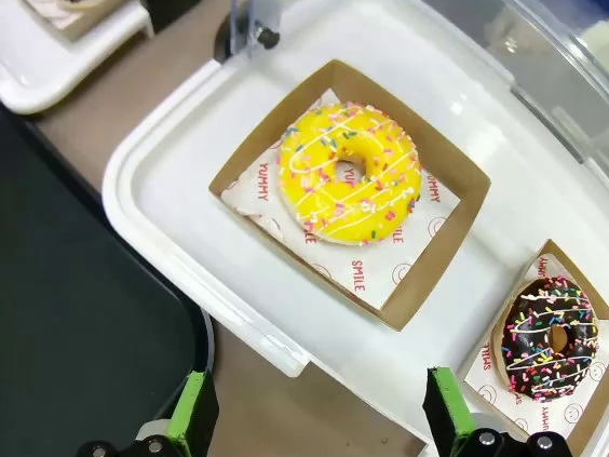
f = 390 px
The estimated width of the yellow donut is nine centimetres.
The photo places the cardboard tray at x=443, y=160 at a depth of twenty-six centimetres.
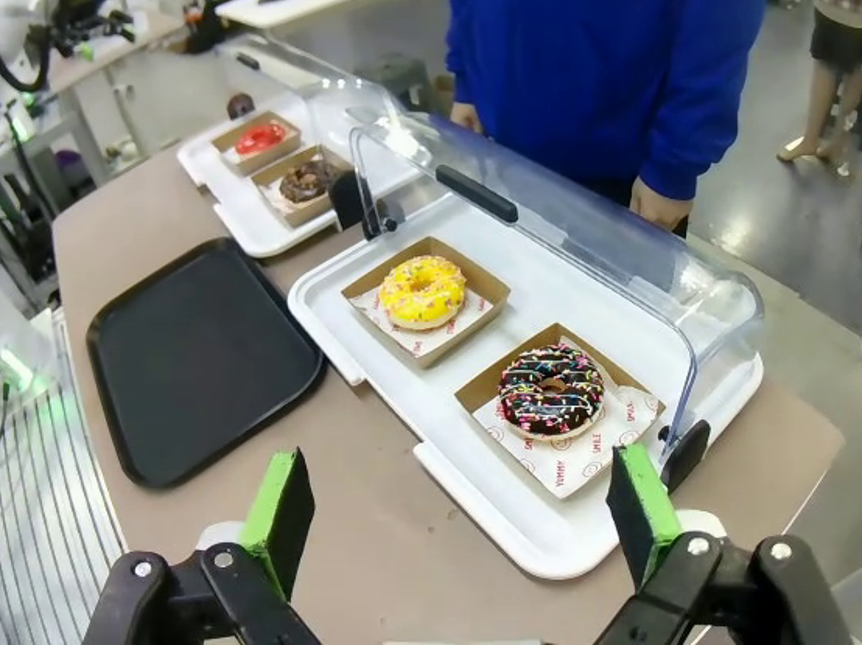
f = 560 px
The photo places the black tray at x=203, y=358 at a depth of fifty-nine centimetres.
